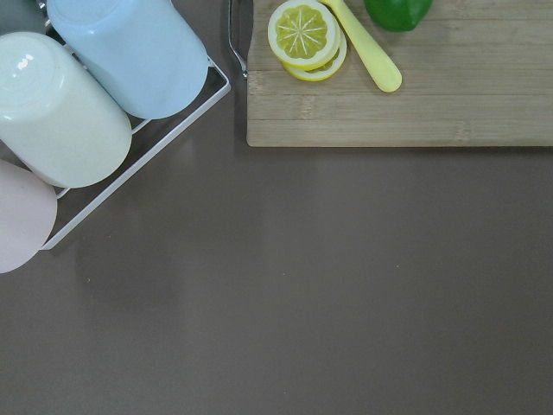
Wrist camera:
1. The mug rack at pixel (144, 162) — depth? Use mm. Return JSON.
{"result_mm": 367}
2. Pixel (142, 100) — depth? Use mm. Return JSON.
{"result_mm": 265}
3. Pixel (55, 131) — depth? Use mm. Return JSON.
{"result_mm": 230}
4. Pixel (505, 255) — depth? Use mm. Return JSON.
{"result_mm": 353}
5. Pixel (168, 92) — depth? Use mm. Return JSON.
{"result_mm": 267}
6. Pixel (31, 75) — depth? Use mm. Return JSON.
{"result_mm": 214}
